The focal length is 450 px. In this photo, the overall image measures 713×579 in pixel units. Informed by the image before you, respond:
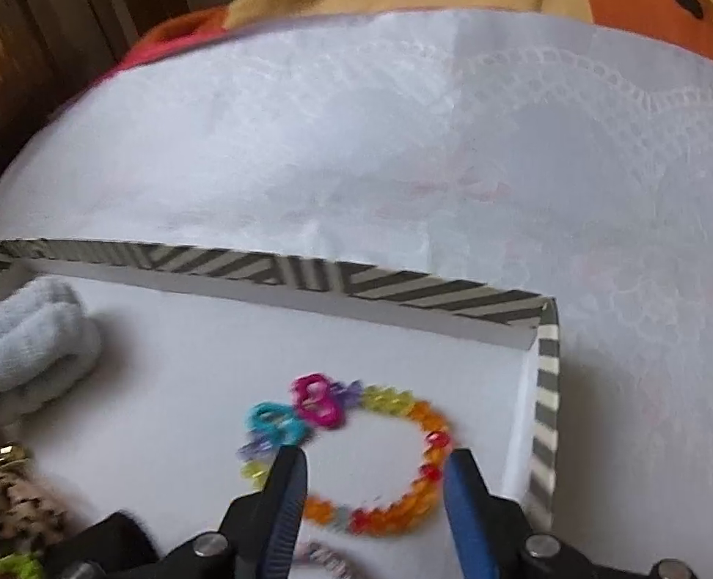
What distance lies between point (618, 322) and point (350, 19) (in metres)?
0.24

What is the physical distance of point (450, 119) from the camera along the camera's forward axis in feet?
0.72

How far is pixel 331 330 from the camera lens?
0.19 metres

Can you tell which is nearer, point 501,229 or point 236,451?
point 236,451

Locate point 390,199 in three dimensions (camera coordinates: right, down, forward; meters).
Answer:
(0.016, -0.044, 0.217)

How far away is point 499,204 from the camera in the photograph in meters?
0.20

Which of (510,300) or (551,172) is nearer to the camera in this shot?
(510,300)

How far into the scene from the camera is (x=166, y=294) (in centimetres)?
22.0

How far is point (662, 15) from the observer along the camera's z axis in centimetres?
21.2

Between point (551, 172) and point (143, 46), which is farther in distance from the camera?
point (143, 46)

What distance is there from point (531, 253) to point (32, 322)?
0.785ft

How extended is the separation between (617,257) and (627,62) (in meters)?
0.12

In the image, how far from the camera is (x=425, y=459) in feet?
0.51

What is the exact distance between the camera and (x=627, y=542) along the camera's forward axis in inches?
4.84

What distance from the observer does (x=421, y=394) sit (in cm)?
17.0

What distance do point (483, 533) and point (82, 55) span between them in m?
0.71

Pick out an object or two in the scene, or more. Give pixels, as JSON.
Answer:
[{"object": "rainbow bead bracelet", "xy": [362, 452]}]

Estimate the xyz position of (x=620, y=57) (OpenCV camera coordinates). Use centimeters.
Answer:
(15.0, -14.1, 20.4)
